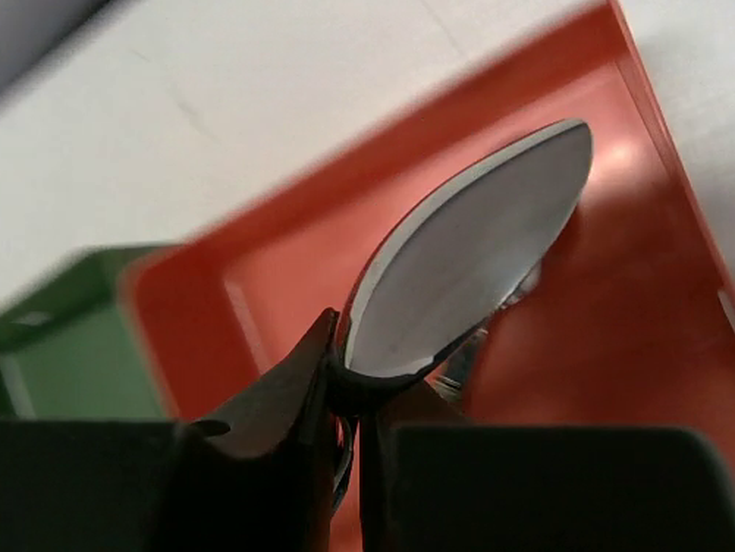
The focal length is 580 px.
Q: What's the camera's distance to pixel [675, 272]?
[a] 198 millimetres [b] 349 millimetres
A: a
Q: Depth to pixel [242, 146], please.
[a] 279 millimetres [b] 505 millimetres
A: a
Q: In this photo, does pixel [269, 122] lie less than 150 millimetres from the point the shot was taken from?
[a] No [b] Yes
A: a
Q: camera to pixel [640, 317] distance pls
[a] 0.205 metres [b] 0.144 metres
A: a
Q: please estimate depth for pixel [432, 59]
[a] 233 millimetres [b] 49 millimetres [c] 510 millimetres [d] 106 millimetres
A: a
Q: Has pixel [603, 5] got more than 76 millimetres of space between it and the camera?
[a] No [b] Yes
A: b
